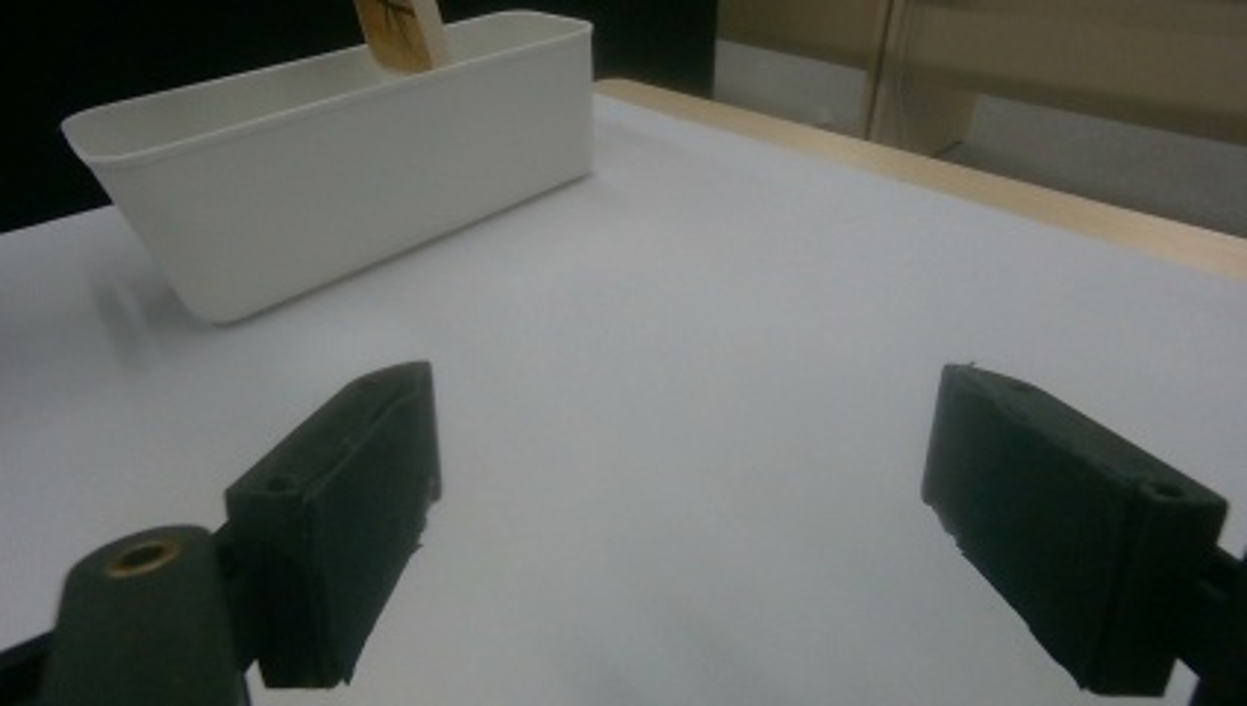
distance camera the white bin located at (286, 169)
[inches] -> 12.2 in.
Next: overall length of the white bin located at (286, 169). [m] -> 0.256 m.
